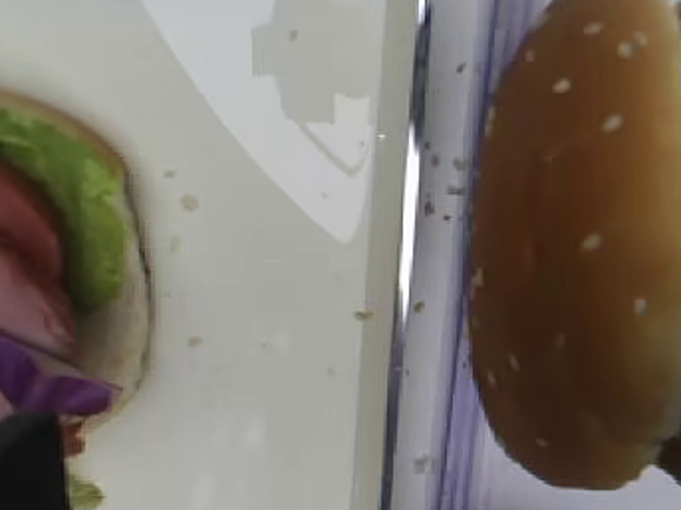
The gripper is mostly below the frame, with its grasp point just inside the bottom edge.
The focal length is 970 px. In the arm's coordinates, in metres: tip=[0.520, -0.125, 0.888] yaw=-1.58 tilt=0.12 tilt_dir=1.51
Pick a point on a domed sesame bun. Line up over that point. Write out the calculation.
Domed sesame bun: at (588, 197)
Going straight down, the gripper lands at: (452, 182)
Offset right in the picture ≈ 0.024 m
Offset up in the picture ≈ 0.027 m
Picture right, in the arm's axes = (cos(yaw), sin(yaw)) = (cos(-1.58), sin(-1.58)) = (-0.009, -1.000)
Picture up, in the arm's axes = (-sin(yaw), cos(yaw)) = (1.000, -0.009)
Move = offset right · picture right + offset up · picture up = 0.024 · (-0.009, -1.000) + 0.027 · (1.000, -0.009) = (0.027, -0.024) m
Goal = tip + move = (0.520, -0.125) + (0.027, -0.024) = (0.547, -0.149) m
Length of the move = √(0.027² + (-0.024)²) = 0.036 m
Lined up already (within 0.02 m)? 0.036 ≥ 0.02, so no
